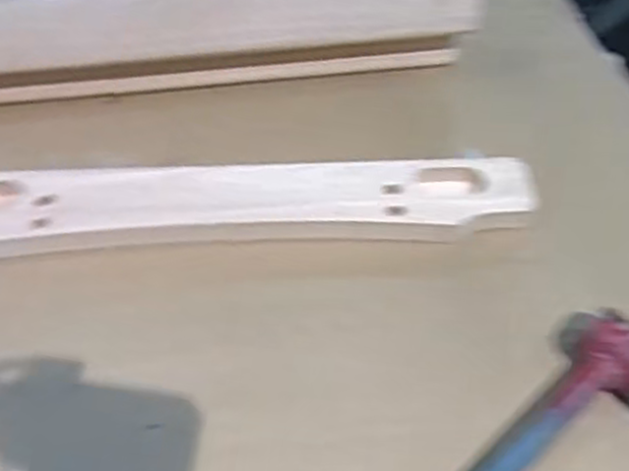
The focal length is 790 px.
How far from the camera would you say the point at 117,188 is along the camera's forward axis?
2.042 ft

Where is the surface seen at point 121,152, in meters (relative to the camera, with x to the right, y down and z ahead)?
(-0.174, -0.075, 0.712)

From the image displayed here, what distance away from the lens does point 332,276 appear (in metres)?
0.595

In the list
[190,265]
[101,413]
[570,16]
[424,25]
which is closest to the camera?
[101,413]

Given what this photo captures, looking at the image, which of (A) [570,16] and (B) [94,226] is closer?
(B) [94,226]

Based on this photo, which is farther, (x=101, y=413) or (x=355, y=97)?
(x=355, y=97)

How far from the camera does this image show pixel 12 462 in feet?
1.688

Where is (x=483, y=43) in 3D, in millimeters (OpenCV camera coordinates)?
(166, -188, 761)

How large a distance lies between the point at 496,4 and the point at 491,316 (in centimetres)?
36.7

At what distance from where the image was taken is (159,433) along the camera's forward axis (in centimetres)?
52.0

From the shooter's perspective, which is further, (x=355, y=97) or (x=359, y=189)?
(x=355, y=97)

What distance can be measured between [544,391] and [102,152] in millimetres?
426

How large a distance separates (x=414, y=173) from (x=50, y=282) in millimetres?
292

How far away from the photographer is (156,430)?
1.709 feet

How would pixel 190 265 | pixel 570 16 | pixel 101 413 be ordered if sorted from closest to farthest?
pixel 101 413 → pixel 190 265 → pixel 570 16

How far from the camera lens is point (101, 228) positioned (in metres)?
0.602

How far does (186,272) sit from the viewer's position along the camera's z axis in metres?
0.589

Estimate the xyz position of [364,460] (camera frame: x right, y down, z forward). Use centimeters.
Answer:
(3.4, 15.2, 53.7)

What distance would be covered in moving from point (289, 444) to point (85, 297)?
0.182 metres

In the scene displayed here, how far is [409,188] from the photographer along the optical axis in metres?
0.627

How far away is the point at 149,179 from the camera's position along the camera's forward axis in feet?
2.055

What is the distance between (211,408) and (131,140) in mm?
285

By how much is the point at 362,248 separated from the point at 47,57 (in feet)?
1.047
